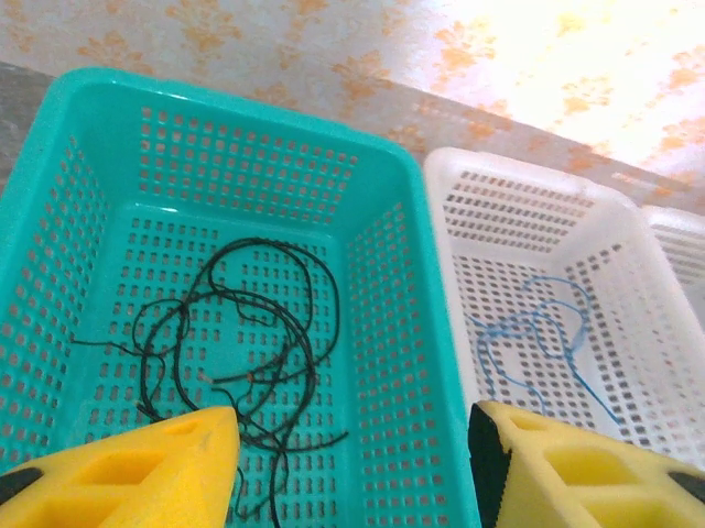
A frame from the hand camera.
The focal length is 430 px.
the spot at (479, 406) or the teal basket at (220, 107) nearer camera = The spot at (479, 406)
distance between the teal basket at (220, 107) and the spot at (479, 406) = 288 millimeters
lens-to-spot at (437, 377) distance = 273 millimeters
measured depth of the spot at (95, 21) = 352 millimeters
